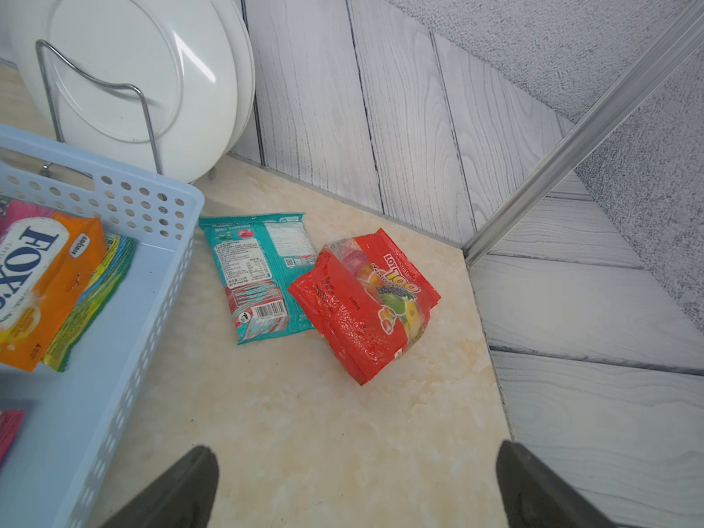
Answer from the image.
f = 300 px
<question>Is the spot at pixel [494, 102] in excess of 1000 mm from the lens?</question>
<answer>No.</answer>
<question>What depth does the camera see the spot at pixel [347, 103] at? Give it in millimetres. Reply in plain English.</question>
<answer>I'd say 425 mm.</answer>
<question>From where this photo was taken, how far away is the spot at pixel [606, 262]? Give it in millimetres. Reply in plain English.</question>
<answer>Its depth is about 390 mm.</answer>
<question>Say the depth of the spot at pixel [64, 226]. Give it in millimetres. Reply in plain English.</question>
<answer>Roughly 258 mm.</answer>
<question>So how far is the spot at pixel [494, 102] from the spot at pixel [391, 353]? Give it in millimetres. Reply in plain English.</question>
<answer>348 mm or so.</answer>
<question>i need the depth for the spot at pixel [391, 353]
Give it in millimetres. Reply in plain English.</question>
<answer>Estimated at 310 mm.</answer>
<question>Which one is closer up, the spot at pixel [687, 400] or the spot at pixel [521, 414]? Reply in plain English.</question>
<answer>The spot at pixel [687, 400].</answer>
